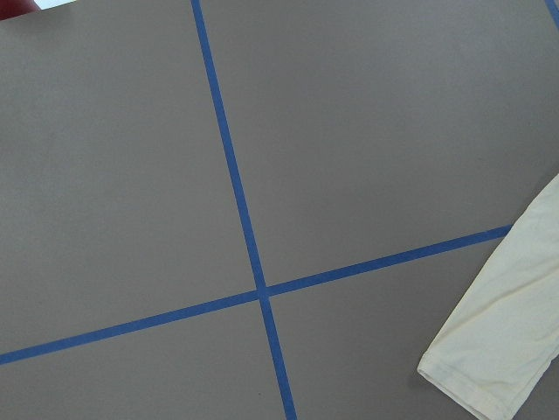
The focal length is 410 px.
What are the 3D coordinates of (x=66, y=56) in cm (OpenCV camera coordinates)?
(-25.2, -18.4, 47.9)

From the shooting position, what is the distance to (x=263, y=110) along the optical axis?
1.488 ft

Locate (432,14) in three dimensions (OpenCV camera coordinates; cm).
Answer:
(17.7, -22.9, 46.9)

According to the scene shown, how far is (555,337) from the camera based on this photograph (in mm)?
386

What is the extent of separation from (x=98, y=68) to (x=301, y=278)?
1.107 feet

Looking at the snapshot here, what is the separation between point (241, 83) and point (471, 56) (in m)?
0.260

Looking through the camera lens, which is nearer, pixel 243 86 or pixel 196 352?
pixel 196 352

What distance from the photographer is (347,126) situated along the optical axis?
0.445 metres

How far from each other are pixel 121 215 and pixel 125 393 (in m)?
0.179

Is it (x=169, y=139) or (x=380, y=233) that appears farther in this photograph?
(x=169, y=139)

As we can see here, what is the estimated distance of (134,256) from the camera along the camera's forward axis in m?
0.425

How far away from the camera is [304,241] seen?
42.1 centimetres

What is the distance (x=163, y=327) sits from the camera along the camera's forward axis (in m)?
0.409

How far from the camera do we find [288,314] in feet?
1.332

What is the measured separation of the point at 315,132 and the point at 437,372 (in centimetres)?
26.9

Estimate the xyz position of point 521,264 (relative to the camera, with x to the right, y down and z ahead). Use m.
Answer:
(0.239, 0.052, 0.402)

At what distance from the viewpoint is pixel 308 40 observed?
469 millimetres

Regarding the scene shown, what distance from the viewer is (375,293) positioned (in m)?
0.406

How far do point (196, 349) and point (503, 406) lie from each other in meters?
0.295

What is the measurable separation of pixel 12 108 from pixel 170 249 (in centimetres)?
25.5

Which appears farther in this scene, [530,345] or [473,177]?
[473,177]
